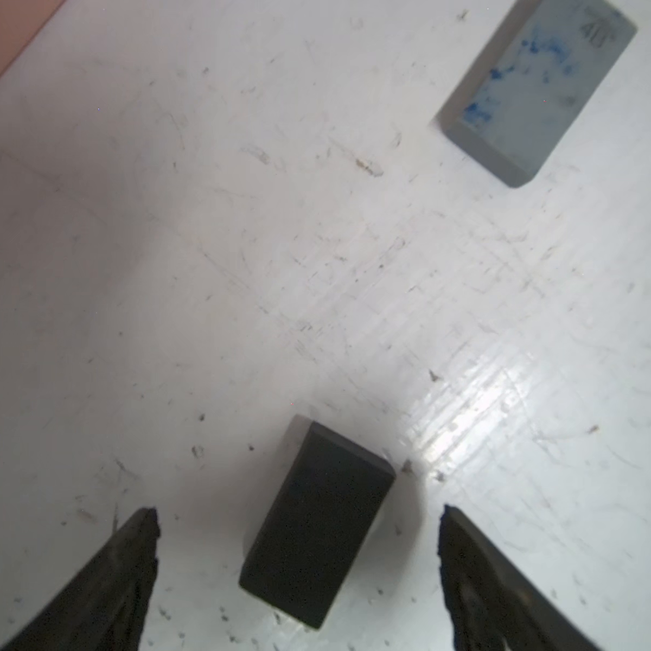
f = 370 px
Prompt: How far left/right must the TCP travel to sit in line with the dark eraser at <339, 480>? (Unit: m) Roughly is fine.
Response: right 0.01

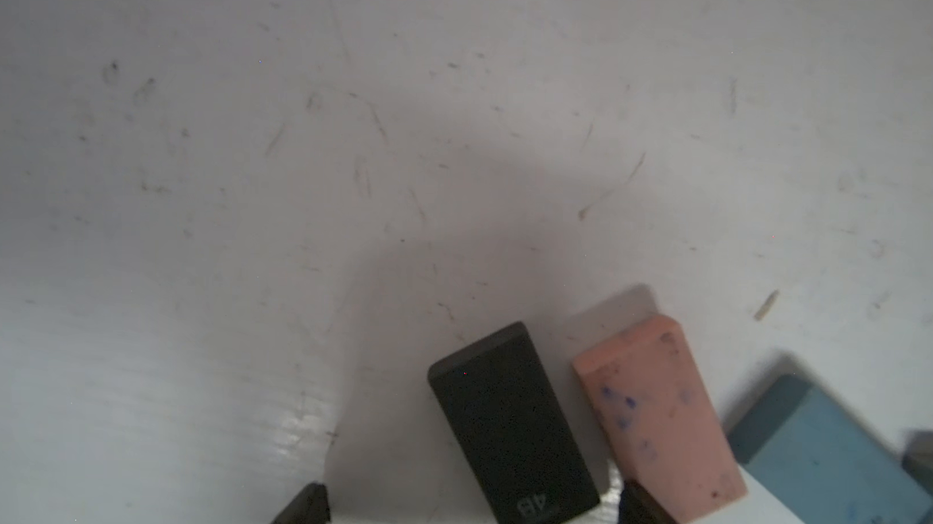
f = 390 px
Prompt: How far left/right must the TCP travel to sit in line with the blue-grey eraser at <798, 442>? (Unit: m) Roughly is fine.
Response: right 0.08

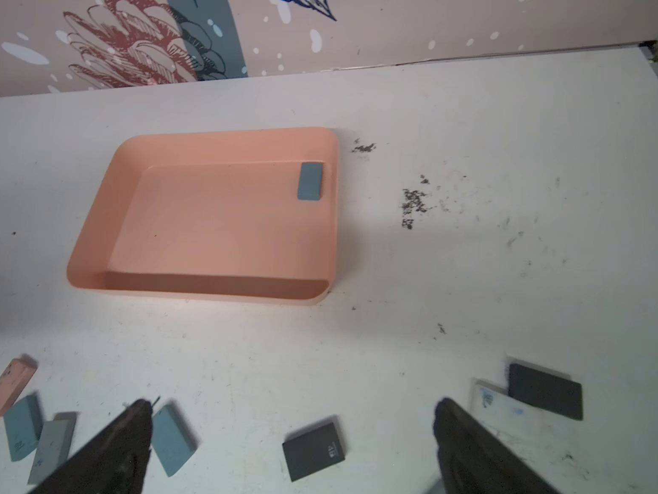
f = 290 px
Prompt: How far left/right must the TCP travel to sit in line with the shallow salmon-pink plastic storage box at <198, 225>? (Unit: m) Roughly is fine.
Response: left 0.11

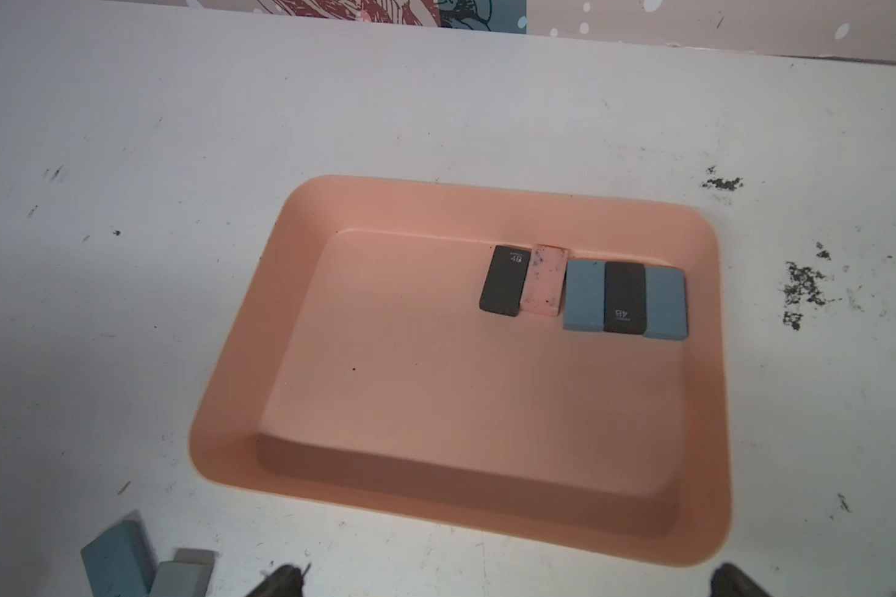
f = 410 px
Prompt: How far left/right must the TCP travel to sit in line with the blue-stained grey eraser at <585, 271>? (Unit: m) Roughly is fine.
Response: right 0.05

